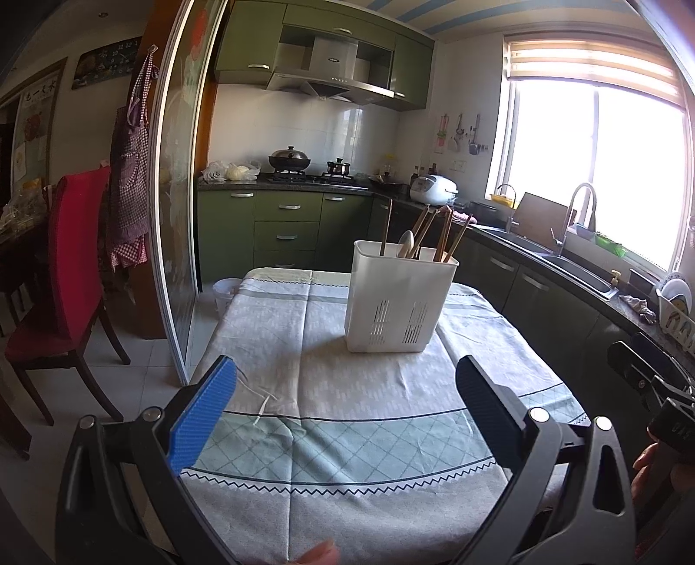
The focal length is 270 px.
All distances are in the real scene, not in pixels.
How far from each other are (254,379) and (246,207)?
1560mm

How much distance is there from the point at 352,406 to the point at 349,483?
10.6 cm

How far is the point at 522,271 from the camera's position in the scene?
89.8 centimetres

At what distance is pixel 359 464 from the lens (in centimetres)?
23.1

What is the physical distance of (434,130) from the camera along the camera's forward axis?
1.94 meters

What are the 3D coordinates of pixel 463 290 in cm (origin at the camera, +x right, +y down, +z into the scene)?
(31.8, 1.6, 67.2)

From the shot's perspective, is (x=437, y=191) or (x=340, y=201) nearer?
(x=437, y=191)

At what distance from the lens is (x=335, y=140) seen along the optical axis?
2.15 meters

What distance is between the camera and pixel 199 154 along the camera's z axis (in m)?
1.53

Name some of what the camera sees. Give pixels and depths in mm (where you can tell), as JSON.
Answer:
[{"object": "spoon", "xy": [406, 244], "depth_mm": 372}, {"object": "glass sliding door", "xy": [173, 196]}, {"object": "red-covered chair", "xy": [74, 261]}, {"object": "white slotted utensil holder", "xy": [397, 304], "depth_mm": 364}]

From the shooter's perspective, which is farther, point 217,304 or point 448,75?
point 448,75

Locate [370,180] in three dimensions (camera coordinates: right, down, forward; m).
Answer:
(0.207, -0.875, 2.115)

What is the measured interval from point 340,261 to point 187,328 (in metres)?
1.25

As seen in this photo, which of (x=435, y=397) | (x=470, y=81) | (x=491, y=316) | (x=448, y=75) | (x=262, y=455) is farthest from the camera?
(x=448, y=75)

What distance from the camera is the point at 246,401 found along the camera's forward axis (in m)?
0.28

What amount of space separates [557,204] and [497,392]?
1.63m

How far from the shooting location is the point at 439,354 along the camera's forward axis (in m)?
0.42

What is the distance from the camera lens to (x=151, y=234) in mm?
711
